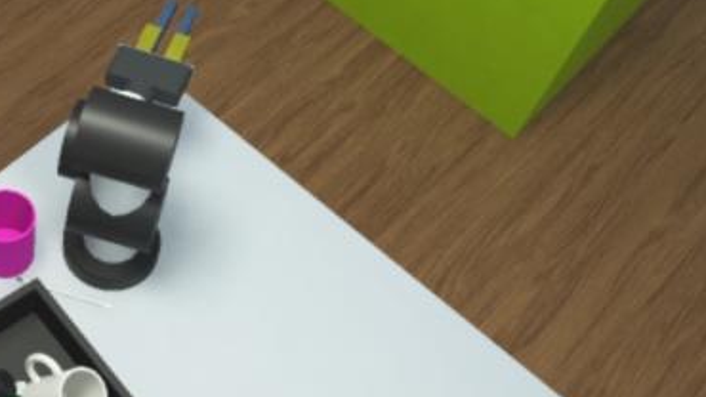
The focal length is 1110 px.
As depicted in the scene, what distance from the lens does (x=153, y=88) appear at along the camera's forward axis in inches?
59.93

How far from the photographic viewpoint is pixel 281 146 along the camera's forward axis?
2567 mm

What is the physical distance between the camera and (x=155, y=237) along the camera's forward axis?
5.172 feet

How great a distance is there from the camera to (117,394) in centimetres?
140.0

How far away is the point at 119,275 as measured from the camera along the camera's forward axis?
1.53 m

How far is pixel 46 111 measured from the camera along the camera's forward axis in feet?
8.03

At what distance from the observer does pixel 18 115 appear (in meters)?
2.42

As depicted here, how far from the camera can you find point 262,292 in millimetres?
1615
